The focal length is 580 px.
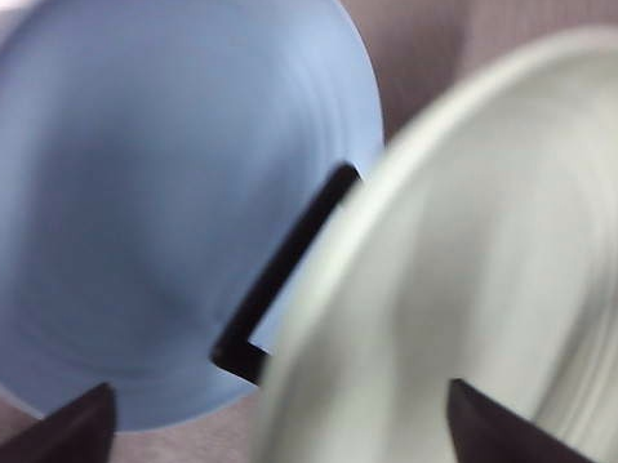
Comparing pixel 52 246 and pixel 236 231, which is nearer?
pixel 52 246

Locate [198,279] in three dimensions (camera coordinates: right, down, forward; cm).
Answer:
(-5.2, 2.2, 27.0)

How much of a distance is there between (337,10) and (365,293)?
15.3cm

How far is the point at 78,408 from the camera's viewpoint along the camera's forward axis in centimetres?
10.0

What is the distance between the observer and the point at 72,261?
21.9 cm

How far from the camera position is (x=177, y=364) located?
26.4 cm

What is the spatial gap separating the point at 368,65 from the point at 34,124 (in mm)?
146

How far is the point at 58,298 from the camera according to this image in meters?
0.216

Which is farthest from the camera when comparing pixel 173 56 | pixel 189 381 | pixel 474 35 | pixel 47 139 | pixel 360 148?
pixel 474 35

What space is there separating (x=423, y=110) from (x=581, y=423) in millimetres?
189

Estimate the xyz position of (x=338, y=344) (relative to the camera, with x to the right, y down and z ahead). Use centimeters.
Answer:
(0.7, 2.6, 13.4)

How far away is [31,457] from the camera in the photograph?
3.20 inches

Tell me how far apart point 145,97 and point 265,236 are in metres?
0.093

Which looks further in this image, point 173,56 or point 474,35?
point 474,35

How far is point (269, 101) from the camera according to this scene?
0.266 metres

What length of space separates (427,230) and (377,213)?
3.9cm

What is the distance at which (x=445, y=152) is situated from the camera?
0.137m

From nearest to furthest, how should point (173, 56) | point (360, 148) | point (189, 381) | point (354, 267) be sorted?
point (354, 267), point (173, 56), point (189, 381), point (360, 148)

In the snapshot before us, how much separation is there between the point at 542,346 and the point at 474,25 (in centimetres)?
21.4

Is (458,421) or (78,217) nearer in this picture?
(458,421)

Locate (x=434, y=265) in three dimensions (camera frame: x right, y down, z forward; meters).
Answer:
(0.034, 0.009, 0.160)

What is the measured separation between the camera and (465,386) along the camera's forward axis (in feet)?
0.373

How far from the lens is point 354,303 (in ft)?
0.443
